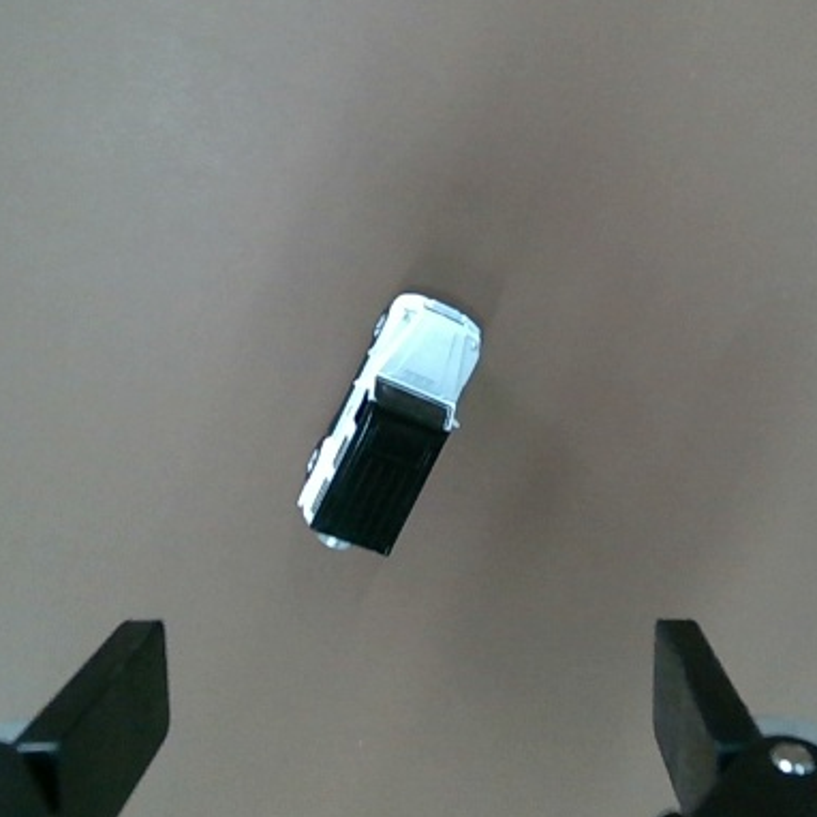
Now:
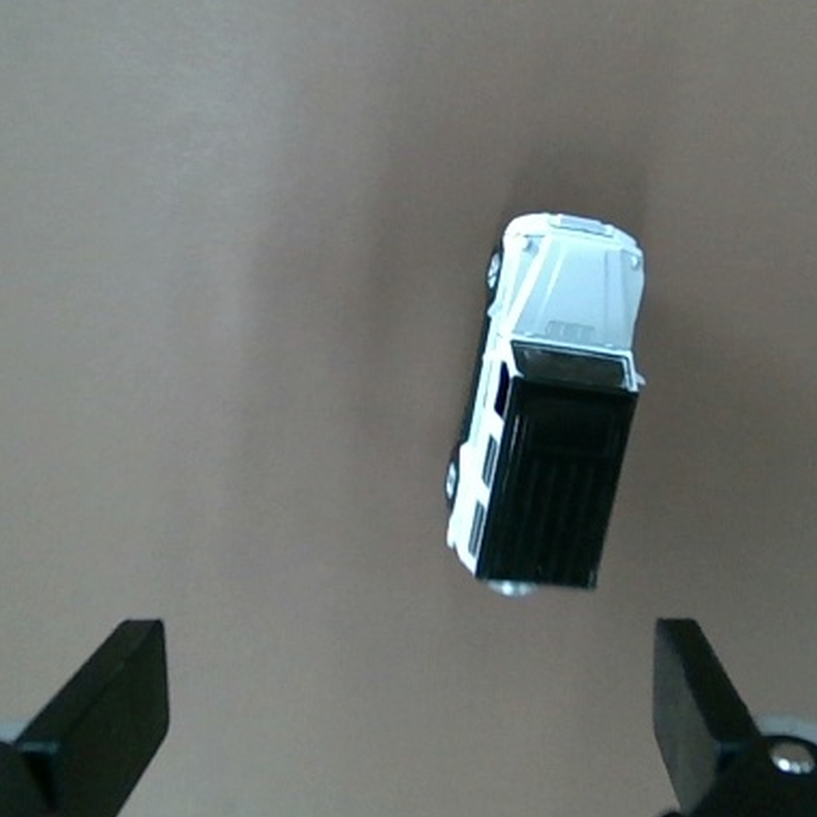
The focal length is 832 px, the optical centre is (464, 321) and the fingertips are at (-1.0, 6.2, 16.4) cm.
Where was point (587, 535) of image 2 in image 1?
[392, 518]
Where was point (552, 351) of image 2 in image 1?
[402, 391]
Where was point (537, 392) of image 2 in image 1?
[384, 415]
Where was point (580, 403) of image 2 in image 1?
[411, 429]
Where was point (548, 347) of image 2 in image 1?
[400, 387]
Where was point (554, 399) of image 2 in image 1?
[394, 422]
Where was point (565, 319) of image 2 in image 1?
[417, 371]
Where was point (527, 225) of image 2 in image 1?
[409, 301]
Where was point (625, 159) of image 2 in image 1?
[492, 271]
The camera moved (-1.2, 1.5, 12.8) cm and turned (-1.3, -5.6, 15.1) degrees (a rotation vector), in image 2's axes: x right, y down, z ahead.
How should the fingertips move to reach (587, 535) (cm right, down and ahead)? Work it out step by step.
In image 1: (392, 518)
Lens distortion: small
Without the rotation = (392, 518) rotated by (1.3, 5.6, -15.1) degrees = (524, 499)
Parallax in x = 524 − 587 = -63 px
Pixels from centre = 524 − 464 = 60 px
Depth = (focal length × move right − pixels from centre × move ahead) / parallax = (832 × (-1.2) − 60 × 12.8) / (-63) = (-998.4 − 768) / (-63) = -1766.4 / (-63) = 28.0 cm
Right of the camera = (x − centre x) × depth / focal length = (587 − 464) × 28.0 / 832 = 4.1 cm
Down from the camera = (y − centre y) × depth / focal length = (535 − 321) × 28.0 / 832 = 7.2 cm
Offset = (right, down, depth) − fingertips = (4.1, 7.2, 28.0) − (-1.0, 6.2, 16.4) = (5.1, 1.0, 11.6) cm
Would closing now pinch that exact spot? no
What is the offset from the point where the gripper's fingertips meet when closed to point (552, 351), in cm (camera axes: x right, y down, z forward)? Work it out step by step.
In image 1: (402, 391)
Lens distortion: small
Without the rotation = (402, 391) rotated by (1.3, 5.6, -15.1) degrees = (500, 375)
Parallax in x = 500 − 552 = -52 px
Pixels from centre = 500 − 464 = 36 px
Depth = (focal length × move right − pixels from centre × move ahead) / parallax = (832 × (-1.2) − 36 × 12.8) / (-52) = (-998.4 − 460.8) / (-52) = -1459.2 / (-52) = 28.1 cm
Right of the camera = (x − centre x) × depth / focal length = (552 − 464) × 28.1 / 832 = 3.0 cm
Down from the camera = (y − centre y) × depth / focal length = (351 − 321) × 28.1 / 832 = 1.0 cm
Offset = (right, down, depth) − fingertips = (3.0, 1.0, 28.1) − (-1.0, 6.2, 16.4) = (4.0, -5.2, 11.7) cm
Would closing now pinch that exact spot? no
